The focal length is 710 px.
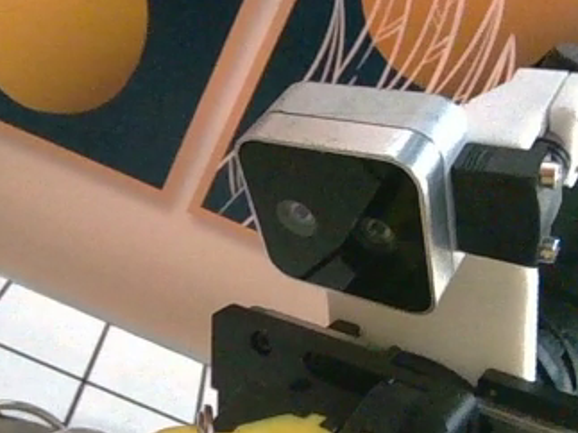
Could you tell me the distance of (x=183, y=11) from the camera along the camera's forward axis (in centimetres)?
63.6

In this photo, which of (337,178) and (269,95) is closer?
(337,178)

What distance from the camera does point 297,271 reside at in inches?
6.37

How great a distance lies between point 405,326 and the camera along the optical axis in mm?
180

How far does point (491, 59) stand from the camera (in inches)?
26.02

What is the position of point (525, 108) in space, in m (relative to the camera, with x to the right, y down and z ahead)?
(0.047, -0.022, 0.150)

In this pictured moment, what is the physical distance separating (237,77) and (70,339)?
0.28 m

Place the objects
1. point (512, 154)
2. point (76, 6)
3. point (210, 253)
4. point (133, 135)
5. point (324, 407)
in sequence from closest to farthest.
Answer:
1. point (512, 154)
2. point (324, 407)
3. point (76, 6)
4. point (133, 135)
5. point (210, 253)

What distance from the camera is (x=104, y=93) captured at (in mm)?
662

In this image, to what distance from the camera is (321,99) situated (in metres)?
0.15

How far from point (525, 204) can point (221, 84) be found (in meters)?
0.55

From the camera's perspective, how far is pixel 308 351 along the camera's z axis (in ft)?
0.58

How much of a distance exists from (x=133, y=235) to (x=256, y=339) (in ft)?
1.81

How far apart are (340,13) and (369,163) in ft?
1.76

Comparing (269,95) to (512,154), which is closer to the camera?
(512,154)

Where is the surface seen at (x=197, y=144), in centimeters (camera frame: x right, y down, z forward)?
(-8.9, -7.0, 68.3)

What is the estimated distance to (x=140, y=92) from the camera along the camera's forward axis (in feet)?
2.17

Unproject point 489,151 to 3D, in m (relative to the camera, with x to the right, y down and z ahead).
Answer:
(0.037, -0.012, 0.140)

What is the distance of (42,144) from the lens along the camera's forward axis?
2.222 ft

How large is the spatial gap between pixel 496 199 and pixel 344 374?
5.8 cm

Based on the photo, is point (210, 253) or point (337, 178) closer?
point (337, 178)

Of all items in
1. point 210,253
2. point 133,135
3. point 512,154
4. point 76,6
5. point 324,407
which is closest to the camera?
point 512,154

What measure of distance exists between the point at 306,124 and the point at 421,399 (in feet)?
0.21
